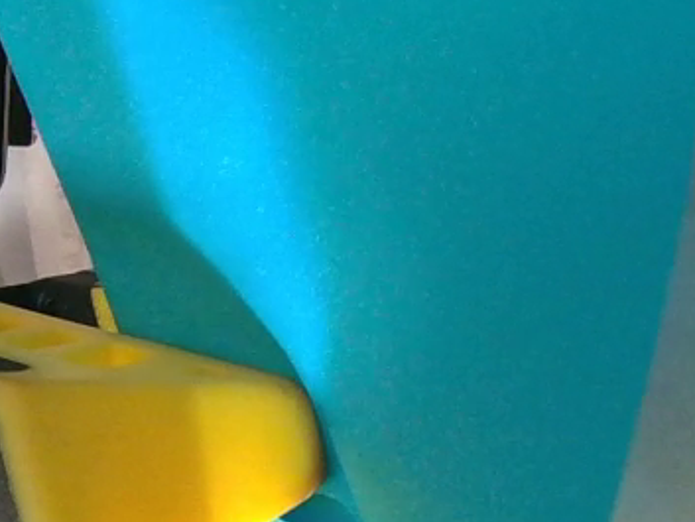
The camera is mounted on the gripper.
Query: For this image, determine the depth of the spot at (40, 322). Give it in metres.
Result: 0.117 metres
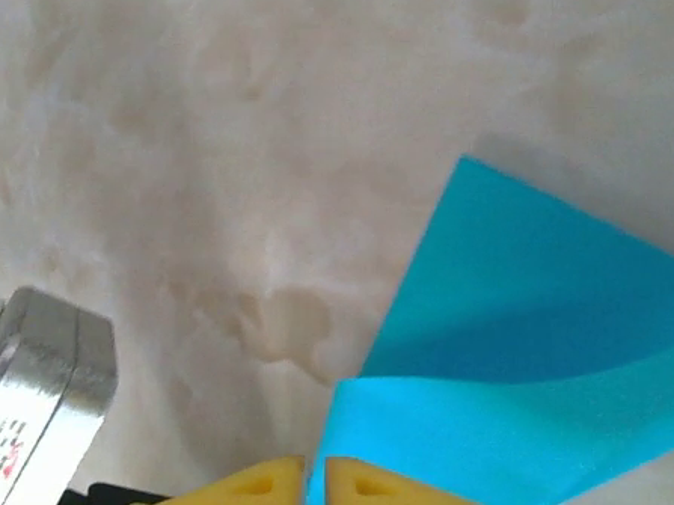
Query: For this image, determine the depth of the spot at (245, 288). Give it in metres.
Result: 0.198 metres
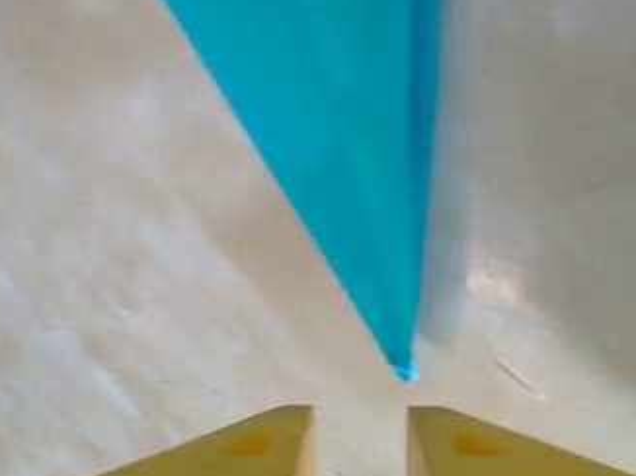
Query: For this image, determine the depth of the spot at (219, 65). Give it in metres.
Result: 0.134 metres
